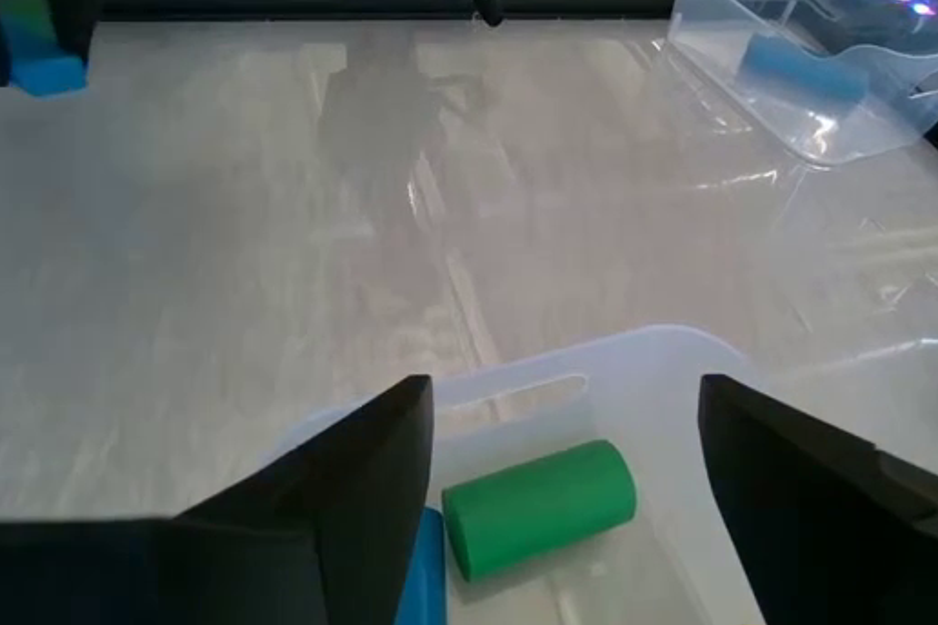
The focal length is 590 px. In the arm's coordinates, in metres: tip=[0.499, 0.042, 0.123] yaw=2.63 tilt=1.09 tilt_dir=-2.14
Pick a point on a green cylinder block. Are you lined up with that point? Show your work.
Green cylinder block: at (537, 505)
Spot straight below the gripper: (500, 602)
Error right in the image ≈ 0.008 m
Error up in the image ≈ 0.020 m
Image right, in the arm's axes = (cos(yaw), sin(yaw)) = (cos(2.63), sin(2.63)) = (-0.872, 0.490)
Image up, in the arm's axes = (-sin(yaw), cos(yaw)) = (-0.490, -0.872)
Move = error right · image right + error up · image up = 0.008 · (-0.872, 0.490) + 0.020 · (-0.490, -0.872) = (-0.017, -0.014) m
New position = tip + move = (0.499, 0.042) + (-0.017, -0.014) = (0.482, 0.028) m
Distance to move = √((-0.017)² + (-0.014)²) = 0.022 m
Lined up (within 0.02 m)? 0.022 ≥ 0.02, so no
